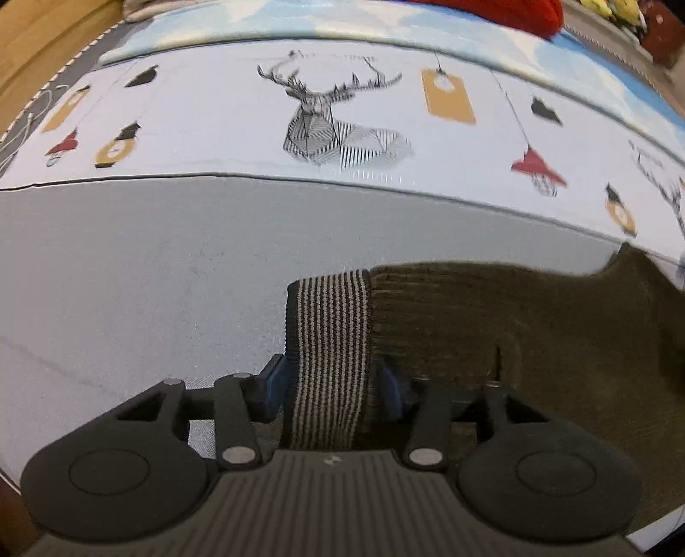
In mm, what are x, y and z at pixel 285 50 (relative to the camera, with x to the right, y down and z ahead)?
(-76, -345, 368)

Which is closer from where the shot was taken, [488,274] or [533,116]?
[488,274]

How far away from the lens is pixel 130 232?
236 mm

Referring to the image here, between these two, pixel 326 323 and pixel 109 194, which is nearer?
pixel 326 323

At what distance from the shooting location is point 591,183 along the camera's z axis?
0.287m

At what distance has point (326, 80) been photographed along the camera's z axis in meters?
0.330

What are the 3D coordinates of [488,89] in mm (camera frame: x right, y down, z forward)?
(213, -278, 349)

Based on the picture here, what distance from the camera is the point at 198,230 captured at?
238mm

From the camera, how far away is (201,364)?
195 millimetres

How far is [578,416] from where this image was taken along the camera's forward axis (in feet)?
0.497

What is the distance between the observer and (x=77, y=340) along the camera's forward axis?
0.640ft

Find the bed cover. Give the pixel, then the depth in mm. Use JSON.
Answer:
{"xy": [171, 266], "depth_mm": 224}

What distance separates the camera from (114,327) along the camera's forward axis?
0.202m

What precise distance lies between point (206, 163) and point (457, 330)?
25.8 cm

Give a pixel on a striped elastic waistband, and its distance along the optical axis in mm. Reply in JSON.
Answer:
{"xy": [328, 326], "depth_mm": 152}

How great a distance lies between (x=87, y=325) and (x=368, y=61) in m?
0.447

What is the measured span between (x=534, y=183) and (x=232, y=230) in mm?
299

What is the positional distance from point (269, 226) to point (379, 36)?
0.398 metres

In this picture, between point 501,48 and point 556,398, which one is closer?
point 556,398
